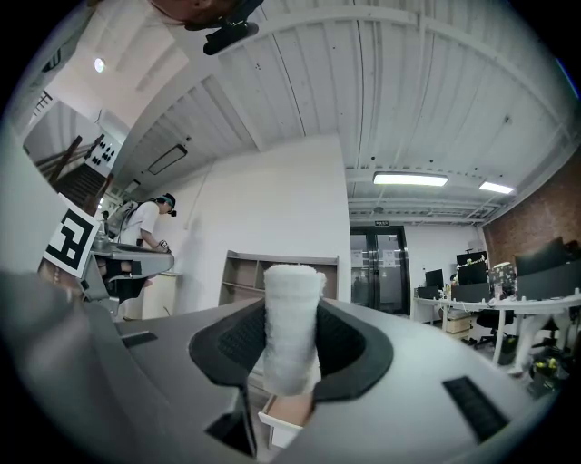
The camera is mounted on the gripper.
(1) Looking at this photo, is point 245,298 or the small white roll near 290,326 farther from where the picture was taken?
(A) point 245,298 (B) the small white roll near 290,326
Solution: A
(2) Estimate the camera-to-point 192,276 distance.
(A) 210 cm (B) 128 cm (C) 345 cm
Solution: B
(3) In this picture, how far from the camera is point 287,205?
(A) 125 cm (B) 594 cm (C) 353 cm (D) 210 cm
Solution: A
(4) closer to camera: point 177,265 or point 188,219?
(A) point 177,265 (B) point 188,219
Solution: A
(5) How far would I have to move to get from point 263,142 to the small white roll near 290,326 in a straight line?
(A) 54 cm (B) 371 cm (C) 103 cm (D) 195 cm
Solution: D
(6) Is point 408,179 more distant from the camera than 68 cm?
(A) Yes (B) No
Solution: A
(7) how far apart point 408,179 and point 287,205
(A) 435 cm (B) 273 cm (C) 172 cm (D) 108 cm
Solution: C
